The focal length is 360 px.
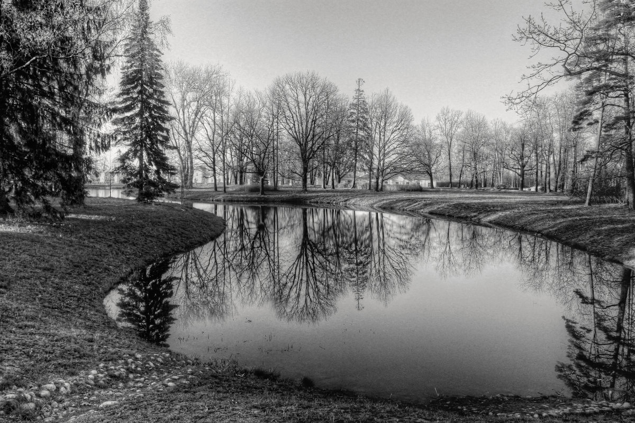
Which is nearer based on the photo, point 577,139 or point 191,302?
point 191,302

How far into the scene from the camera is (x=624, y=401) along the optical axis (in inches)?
200

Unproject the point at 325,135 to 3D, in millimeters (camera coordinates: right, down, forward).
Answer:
(1168, -10814, 50656)

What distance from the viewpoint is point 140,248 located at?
13852mm

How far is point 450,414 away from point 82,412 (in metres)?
4.42

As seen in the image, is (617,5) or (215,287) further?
(617,5)

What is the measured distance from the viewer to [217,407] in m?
4.24

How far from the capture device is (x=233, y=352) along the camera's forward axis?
22.4 ft

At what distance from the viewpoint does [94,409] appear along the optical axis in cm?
405

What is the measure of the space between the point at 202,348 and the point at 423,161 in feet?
193

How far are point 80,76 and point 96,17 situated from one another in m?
2.26

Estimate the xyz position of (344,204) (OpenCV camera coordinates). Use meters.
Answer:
(3.18, -0.83, 41.56)

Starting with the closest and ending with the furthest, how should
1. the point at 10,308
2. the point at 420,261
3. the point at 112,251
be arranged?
the point at 10,308, the point at 112,251, the point at 420,261

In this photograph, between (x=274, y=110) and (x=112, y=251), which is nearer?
(x=112, y=251)

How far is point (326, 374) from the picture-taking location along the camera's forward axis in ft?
19.9

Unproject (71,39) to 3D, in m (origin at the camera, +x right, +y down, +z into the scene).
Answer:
(-7.10, -4.95, 10.25)

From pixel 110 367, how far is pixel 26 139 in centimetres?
974

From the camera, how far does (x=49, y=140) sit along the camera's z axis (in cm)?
1157

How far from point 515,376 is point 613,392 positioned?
1296mm

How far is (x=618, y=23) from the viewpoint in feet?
52.7

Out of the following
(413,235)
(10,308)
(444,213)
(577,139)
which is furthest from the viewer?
(577,139)

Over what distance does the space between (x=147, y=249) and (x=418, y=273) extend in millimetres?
10520

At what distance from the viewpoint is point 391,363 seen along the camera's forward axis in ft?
21.1
